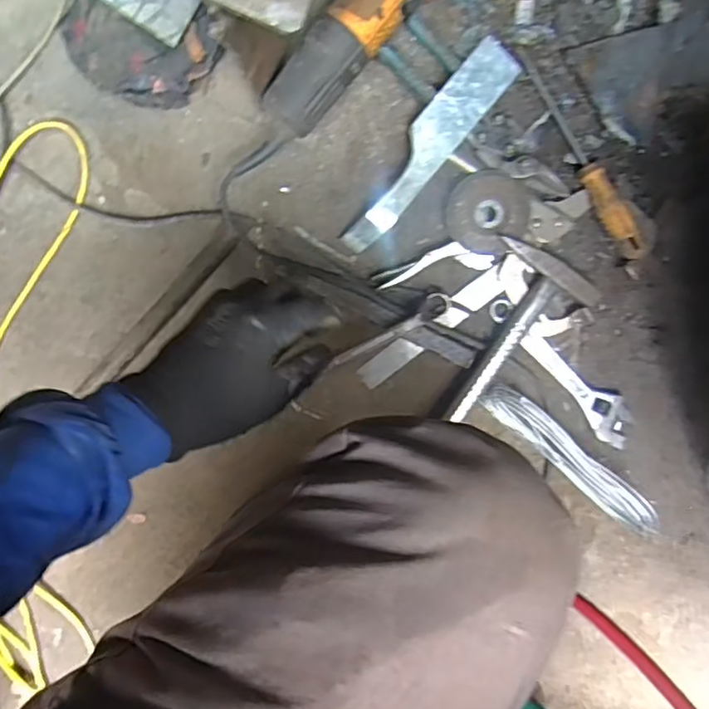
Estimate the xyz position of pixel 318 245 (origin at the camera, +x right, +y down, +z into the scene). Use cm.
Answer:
(-3.9, -11.6, 63.6)

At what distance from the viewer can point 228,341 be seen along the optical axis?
1.323 ft

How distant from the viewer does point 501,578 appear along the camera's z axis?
28.8 cm

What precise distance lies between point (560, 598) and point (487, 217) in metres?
0.405

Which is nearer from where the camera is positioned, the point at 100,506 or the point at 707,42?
the point at 100,506

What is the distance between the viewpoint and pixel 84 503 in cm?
35.2

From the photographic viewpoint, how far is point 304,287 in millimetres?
634

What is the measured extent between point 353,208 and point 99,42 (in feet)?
1.029

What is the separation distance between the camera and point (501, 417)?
2.119ft

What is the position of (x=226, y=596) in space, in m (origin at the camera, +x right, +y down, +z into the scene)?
(-0.065, 0.122, 0.301)

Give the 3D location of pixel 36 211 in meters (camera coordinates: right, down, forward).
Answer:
(-0.347, -0.156, 0.651)

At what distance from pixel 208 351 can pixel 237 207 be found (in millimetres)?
287

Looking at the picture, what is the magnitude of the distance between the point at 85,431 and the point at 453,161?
443 millimetres

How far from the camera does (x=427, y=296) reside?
627mm

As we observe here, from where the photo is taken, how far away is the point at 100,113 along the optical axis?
2.089ft

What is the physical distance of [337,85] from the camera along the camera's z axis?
566 mm

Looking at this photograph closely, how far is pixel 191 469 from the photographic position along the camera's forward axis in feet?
2.215

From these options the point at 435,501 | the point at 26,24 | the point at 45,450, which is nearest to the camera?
the point at 435,501

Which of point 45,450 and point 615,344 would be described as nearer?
point 45,450

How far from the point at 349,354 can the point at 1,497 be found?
0.377 metres

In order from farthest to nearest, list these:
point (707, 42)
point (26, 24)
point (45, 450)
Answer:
point (26, 24) > point (707, 42) > point (45, 450)

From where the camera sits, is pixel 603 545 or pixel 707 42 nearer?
pixel 707 42

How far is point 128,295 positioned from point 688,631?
0.738 metres
